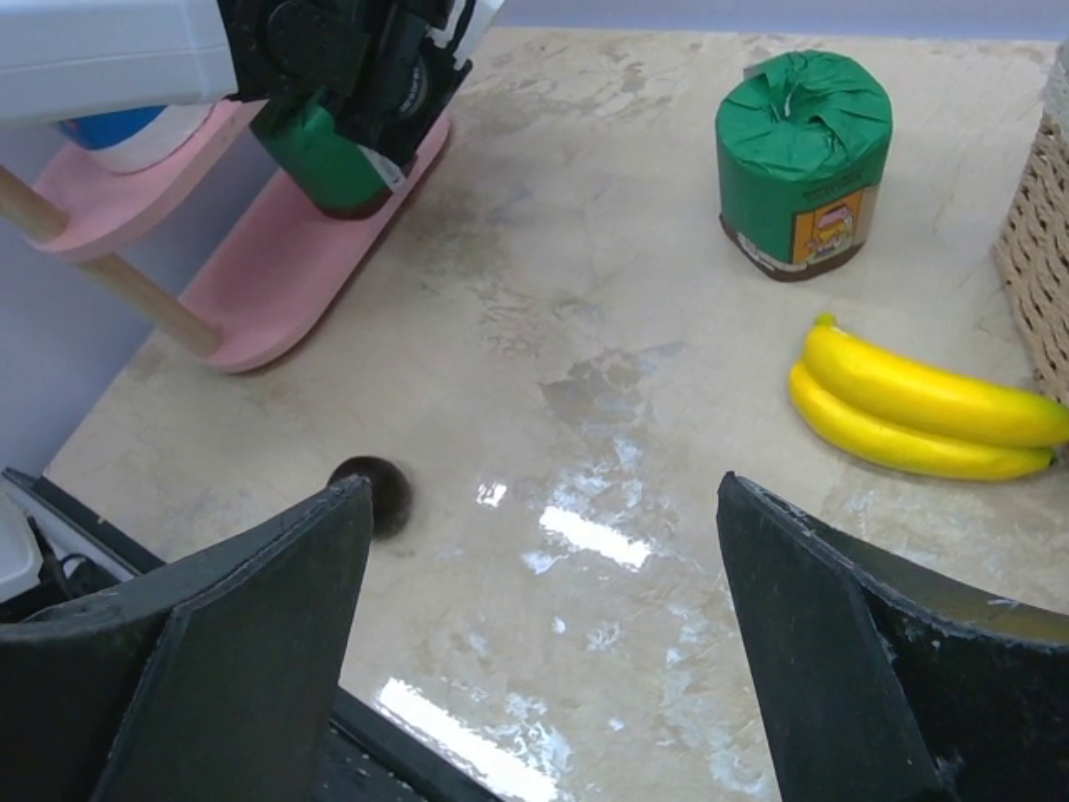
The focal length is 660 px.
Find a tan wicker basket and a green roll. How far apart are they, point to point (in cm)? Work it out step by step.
Tan wicker basket: pixel (1033, 241), depth ≈ 40.0 cm
Green roll: pixel (804, 129), depth ≈ 42.2 cm
Difference across the image ≈ 15.4 cm
Depth difference = 42.2 − 40.0 = 2.2 cm
Distance = √(difference across the image² + depth difference²) = √(15.4² + 2.2²) = 15.6 cm
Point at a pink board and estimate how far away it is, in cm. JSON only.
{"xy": [288, 258], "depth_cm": 66.8}
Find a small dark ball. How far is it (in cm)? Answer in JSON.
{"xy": [391, 492], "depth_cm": 48.7}
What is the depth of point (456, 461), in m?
0.53
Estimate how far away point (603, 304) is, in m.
0.55
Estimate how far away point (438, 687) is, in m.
0.45
